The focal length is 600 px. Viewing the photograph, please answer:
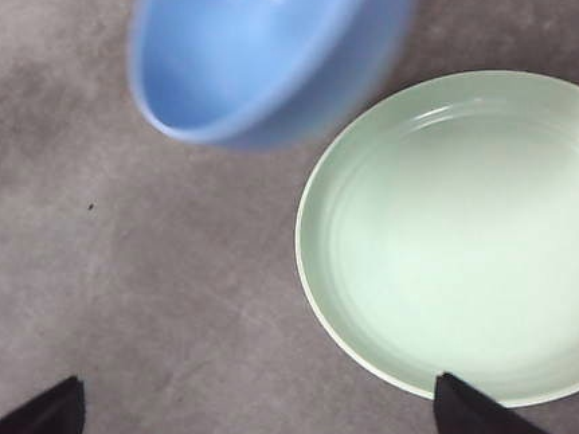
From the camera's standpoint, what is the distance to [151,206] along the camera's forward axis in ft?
1.413

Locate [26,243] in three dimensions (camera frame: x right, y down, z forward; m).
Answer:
(-0.197, 0.020, 0.445)

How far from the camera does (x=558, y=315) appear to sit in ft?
1.058

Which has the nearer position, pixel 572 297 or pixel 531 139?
pixel 572 297

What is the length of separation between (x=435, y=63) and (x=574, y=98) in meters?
0.098

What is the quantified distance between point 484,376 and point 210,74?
21.4 cm

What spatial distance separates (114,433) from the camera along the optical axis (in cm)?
35.8

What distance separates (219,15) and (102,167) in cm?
17.7

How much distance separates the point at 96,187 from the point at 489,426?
401 mm

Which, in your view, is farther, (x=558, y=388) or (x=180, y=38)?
(x=180, y=38)

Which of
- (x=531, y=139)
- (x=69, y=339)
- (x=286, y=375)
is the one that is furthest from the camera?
(x=69, y=339)

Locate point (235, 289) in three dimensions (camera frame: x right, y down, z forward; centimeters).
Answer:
(-3.4, 4.6, 38.4)

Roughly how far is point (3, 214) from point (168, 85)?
0.233 m

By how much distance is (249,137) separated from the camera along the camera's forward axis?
25.8 cm

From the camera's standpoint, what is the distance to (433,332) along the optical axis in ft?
1.098

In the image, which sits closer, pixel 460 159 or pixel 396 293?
pixel 396 293

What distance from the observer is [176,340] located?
0.377 metres

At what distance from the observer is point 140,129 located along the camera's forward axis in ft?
1.532

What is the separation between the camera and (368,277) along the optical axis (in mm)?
359

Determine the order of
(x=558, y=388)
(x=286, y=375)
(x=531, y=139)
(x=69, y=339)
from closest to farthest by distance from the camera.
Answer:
(x=558, y=388) < (x=286, y=375) < (x=531, y=139) < (x=69, y=339)

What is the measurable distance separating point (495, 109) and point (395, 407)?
191 millimetres

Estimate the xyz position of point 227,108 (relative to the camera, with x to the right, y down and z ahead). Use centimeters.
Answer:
(-3.2, -5.7, 31.7)

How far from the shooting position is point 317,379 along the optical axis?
1.127 feet
